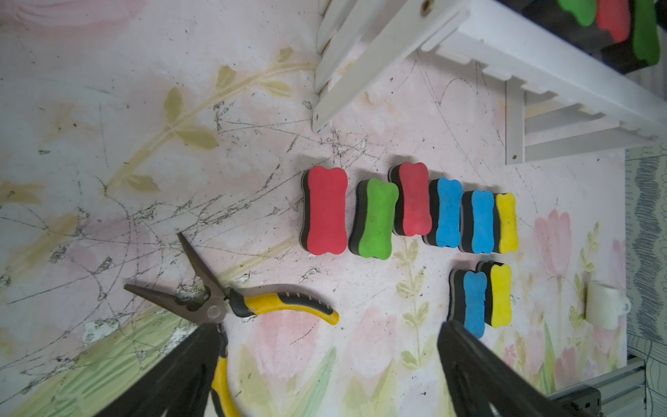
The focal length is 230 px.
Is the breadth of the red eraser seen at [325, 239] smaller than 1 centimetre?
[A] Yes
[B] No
B
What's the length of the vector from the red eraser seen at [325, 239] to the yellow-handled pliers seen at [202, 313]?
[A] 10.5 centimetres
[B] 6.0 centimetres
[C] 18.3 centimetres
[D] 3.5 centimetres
A
